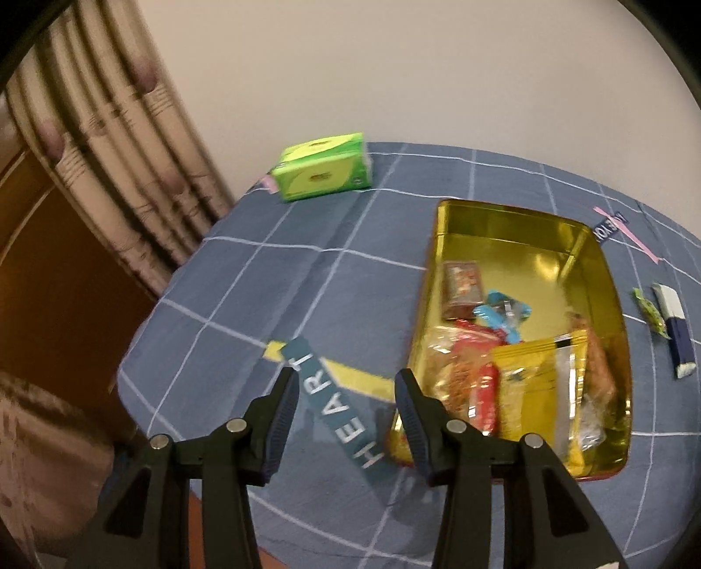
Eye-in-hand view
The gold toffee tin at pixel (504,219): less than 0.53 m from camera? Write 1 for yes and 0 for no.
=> 1
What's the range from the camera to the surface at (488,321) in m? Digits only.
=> 0.185
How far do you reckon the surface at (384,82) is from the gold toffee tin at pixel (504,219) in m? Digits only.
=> 0.337
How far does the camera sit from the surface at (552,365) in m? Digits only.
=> 0.133
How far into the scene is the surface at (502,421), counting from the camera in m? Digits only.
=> 0.144
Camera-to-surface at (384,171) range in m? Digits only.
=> 0.380
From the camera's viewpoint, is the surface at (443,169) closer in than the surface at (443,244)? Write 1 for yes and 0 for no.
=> 0
